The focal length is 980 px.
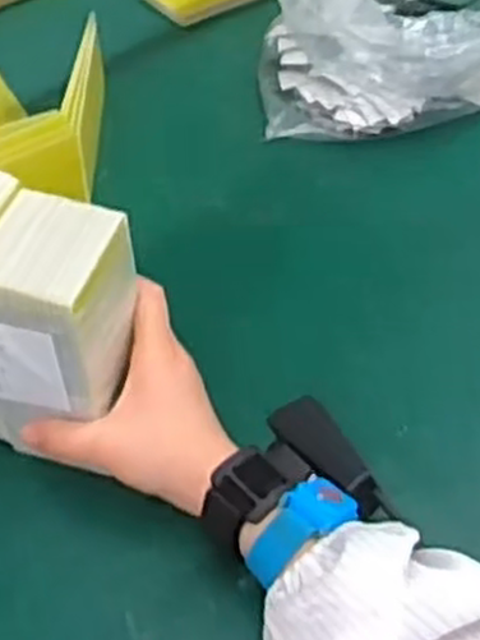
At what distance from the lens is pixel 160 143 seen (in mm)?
774

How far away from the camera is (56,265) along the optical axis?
0.466 meters

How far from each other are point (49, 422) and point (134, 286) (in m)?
0.082

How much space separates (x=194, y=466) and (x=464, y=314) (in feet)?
0.792

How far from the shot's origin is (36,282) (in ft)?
1.504

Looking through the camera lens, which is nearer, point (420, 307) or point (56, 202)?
point (56, 202)

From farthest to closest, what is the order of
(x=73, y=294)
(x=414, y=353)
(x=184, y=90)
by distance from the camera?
1. (x=184, y=90)
2. (x=414, y=353)
3. (x=73, y=294)

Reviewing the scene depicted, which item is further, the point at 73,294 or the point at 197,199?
the point at 197,199

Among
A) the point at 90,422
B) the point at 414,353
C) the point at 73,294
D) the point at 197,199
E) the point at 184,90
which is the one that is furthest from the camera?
the point at 184,90

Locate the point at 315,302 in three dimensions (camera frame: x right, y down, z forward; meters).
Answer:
(0.049, -0.012, 0.633)

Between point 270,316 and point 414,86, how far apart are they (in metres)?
0.255

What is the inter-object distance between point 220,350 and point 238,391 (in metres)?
0.032

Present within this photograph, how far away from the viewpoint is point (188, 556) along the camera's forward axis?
51.7cm

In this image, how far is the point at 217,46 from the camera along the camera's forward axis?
834 mm

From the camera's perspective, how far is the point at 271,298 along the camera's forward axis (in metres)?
0.626

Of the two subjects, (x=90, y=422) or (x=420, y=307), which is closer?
(x=90, y=422)

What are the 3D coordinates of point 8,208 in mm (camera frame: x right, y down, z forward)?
(-114, -55, 489)

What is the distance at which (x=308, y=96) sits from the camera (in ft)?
2.520

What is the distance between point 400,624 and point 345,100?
0.454m

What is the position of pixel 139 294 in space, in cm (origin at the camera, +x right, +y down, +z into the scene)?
(-5.4, -1.4, 53.7)

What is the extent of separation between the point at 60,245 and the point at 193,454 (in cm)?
12.4

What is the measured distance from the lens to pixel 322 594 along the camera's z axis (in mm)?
435

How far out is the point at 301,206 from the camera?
68.0 centimetres
